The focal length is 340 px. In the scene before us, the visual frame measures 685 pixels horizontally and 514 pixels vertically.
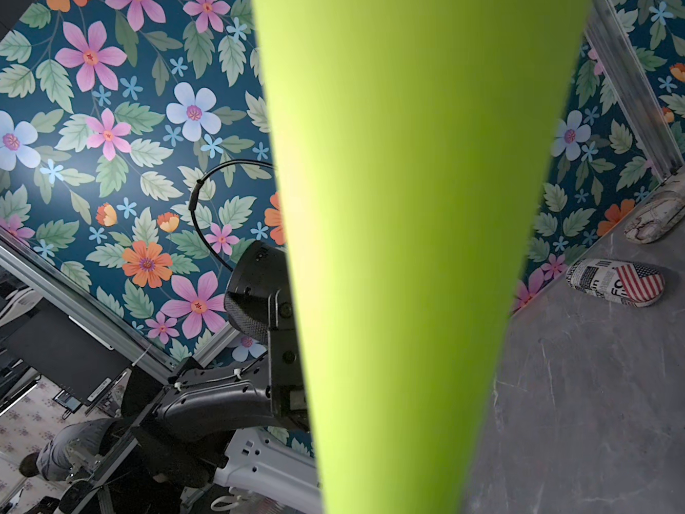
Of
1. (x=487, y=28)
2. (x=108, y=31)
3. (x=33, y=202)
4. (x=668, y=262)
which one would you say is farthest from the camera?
(x=33, y=202)

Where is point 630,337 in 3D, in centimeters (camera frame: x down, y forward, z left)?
(11.6, 49.2, -44.2)

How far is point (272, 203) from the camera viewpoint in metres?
0.684

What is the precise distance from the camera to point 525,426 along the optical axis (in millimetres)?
522

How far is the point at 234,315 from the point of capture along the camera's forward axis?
11.34 inches

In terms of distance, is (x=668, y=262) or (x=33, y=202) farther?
(x=33, y=202)

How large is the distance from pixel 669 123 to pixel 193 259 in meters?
0.962

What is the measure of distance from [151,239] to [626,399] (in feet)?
2.680

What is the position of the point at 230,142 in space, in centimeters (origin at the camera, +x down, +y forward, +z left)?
(-19.3, 64.9, 19.8)

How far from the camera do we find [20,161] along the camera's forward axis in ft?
2.081

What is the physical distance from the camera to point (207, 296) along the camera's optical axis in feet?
2.366

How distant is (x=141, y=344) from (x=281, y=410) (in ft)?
1.745

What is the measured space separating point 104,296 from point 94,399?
0.820 ft

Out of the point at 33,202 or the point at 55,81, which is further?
the point at 33,202

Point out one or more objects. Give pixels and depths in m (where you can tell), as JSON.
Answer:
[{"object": "flag-patterned case", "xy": [618, 281], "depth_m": 0.531}, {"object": "whitish case", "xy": [667, 206], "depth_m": 0.550}, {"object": "paper", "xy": [404, 233]}]

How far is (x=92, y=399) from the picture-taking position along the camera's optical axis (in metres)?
0.791

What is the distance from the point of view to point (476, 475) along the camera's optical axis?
52.8 cm

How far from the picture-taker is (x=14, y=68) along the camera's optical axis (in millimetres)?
600
